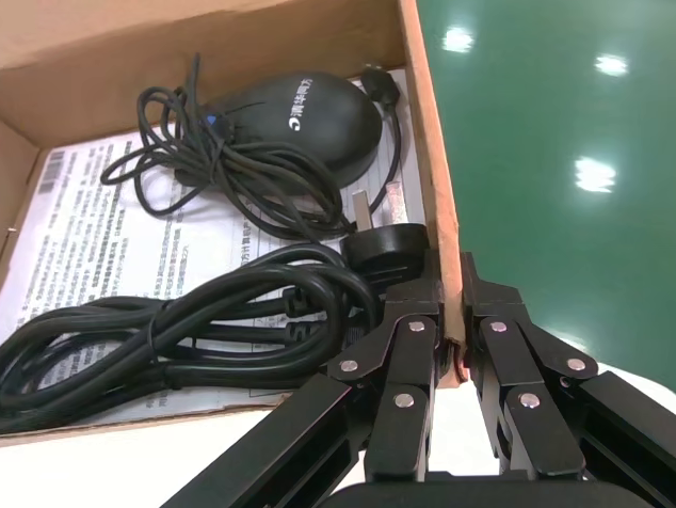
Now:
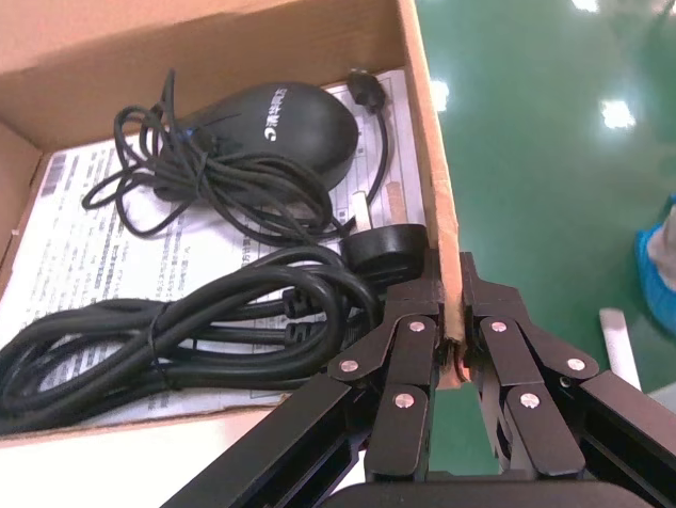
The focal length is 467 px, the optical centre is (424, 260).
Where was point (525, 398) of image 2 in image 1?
on the gripper
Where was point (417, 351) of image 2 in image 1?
on the gripper
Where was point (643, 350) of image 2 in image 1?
out of view
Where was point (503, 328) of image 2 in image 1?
on the gripper
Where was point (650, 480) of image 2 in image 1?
on the gripper
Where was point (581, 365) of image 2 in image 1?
on the gripper
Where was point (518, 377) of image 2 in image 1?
on the gripper
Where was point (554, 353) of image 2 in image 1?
on the gripper
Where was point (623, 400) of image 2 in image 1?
on the gripper
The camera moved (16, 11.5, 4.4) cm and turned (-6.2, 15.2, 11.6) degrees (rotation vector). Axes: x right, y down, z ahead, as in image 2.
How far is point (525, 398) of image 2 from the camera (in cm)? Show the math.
Same point in image 1: it moves with the camera, so can't triangulate
Depth by eye ≈ 8.8 cm
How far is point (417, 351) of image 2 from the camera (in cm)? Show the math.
Same point in image 1: it moves with the camera, so can't triangulate
Depth by eye ≈ 10.5 cm
